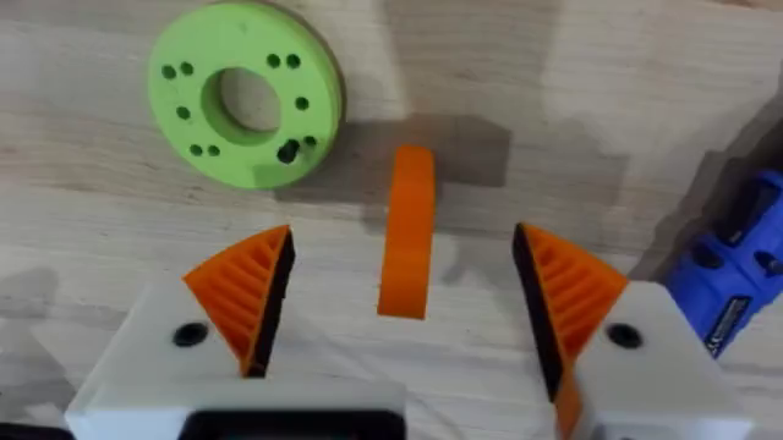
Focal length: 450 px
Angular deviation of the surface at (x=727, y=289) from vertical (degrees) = 71
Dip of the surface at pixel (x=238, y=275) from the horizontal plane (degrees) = 88
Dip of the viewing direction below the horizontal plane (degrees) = 58
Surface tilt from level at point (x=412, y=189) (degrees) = 75
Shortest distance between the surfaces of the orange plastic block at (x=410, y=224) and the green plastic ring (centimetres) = 3.0
